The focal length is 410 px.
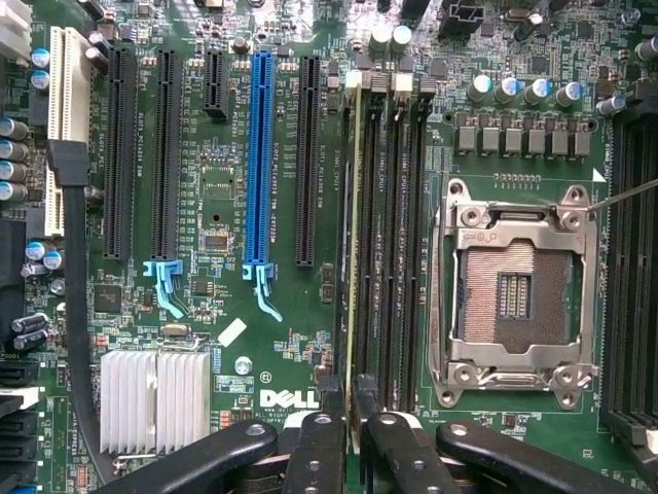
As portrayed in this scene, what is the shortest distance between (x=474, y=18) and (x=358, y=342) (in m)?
0.147

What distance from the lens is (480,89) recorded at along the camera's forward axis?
0.175 m

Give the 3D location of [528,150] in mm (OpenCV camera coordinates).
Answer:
(88, -44, 176)

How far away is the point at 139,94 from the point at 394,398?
0.177 meters

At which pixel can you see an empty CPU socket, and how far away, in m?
(514, 292), 0.182 m

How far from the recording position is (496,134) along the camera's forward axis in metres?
0.176

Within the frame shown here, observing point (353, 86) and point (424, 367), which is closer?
point (353, 86)

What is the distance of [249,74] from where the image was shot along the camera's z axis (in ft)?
0.591

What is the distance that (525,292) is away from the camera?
18.3 cm

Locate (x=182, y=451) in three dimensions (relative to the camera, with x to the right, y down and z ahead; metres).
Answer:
(-0.032, 0.044, 0.089)

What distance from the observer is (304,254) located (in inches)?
6.96

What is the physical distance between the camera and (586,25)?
7.22 inches

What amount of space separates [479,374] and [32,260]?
204 millimetres

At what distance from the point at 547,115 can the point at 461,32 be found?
0.054 meters

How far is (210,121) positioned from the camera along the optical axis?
18.0 centimetres

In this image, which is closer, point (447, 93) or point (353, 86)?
point (353, 86)

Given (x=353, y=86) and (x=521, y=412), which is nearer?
(x=353, y=86)

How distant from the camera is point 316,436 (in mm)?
99
